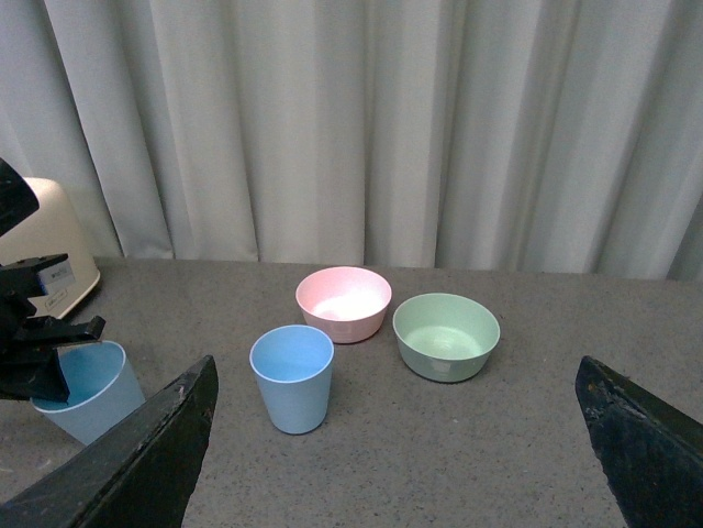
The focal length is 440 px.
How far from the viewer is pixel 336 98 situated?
56.8 centimetres

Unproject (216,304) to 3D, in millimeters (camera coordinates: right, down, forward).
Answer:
(-190, 49, 613)

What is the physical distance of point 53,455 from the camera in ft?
1.329

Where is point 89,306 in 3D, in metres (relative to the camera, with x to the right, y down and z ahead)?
(-0.369, 0.052, 0.610)

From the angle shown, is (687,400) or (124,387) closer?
(124,387)

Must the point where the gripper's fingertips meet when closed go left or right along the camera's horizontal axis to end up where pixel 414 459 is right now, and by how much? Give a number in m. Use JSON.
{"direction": "right", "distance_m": 0.049}

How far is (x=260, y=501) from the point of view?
36.6cm

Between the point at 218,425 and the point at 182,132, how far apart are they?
0.386 meters

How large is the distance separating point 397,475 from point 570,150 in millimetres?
507

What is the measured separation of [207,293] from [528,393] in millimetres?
447

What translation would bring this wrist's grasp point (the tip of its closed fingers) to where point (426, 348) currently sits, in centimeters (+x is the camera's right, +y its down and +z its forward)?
(8.2, 7.2, 42.8)

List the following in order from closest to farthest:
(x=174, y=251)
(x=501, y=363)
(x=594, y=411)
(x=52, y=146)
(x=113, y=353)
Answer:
1. (x=594, y=411)
2. (x=113, y=353)
3. (x=501, y=363)
4. (x=52, y=146)
5. (x=174, y=251)

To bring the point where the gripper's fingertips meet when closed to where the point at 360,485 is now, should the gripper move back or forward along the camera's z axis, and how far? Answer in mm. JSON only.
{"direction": "forward", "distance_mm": 277}

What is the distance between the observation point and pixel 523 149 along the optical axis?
0.606 metres

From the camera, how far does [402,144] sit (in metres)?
0.612

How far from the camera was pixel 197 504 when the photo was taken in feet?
1.193

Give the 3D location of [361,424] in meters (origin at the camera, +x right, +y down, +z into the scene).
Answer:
(0.010, 0.153, 0.434)

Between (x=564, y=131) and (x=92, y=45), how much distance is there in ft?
2.082

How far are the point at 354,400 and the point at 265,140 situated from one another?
0.384 meters

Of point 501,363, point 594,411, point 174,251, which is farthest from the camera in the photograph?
point 174,251

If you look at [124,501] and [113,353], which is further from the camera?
[113,353]

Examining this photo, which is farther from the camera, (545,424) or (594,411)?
(545,424)

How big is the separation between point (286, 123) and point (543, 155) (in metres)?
0.378

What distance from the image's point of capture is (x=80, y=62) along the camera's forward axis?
0.543m

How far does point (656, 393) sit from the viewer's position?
0.468 metres

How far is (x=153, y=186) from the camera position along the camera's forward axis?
0.667 meters

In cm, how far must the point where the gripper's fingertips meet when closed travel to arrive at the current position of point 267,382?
29.7
